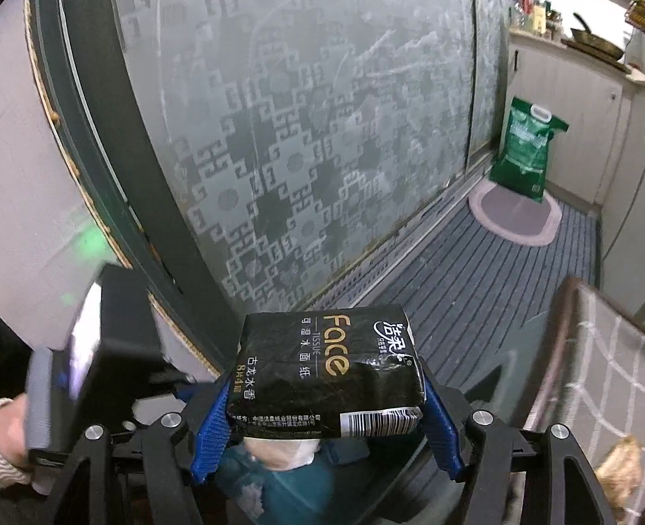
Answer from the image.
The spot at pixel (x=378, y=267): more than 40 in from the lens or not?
no
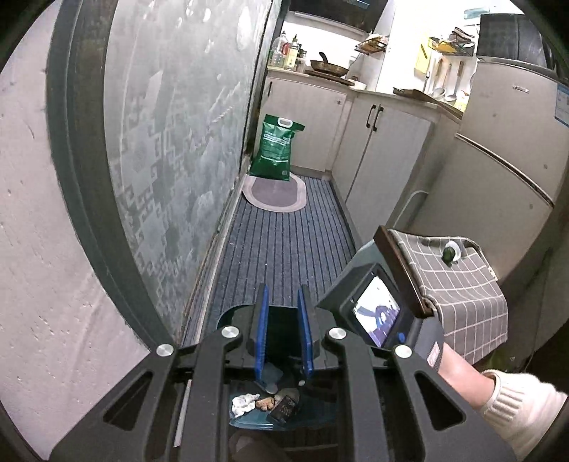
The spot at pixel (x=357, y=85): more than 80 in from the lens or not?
no
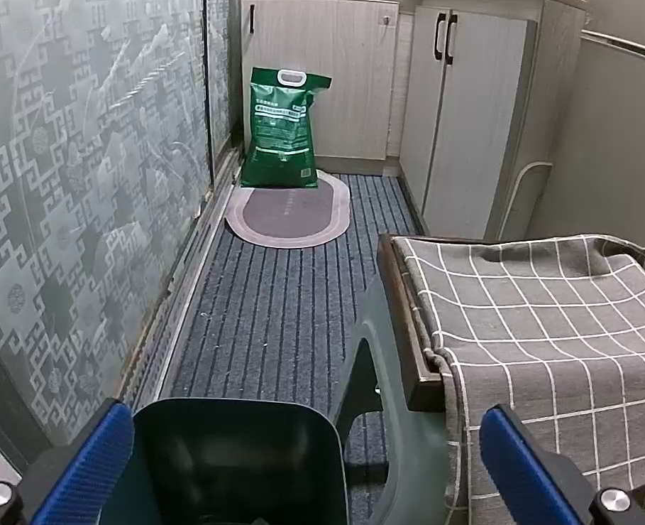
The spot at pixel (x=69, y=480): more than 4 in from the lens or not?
no
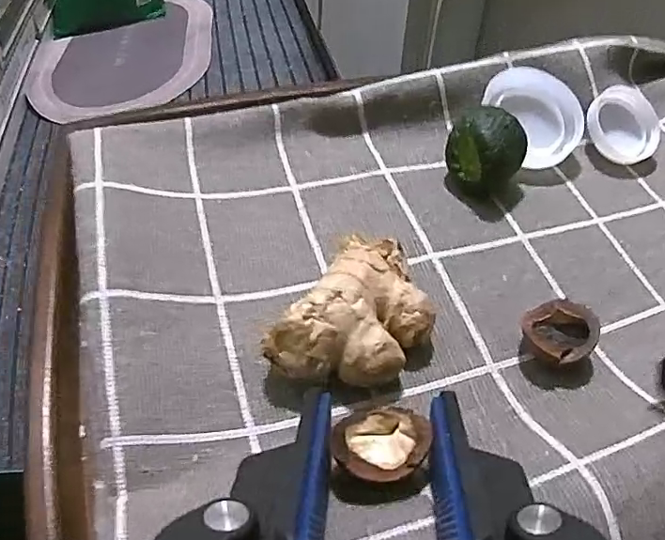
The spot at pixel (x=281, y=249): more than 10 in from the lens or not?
no
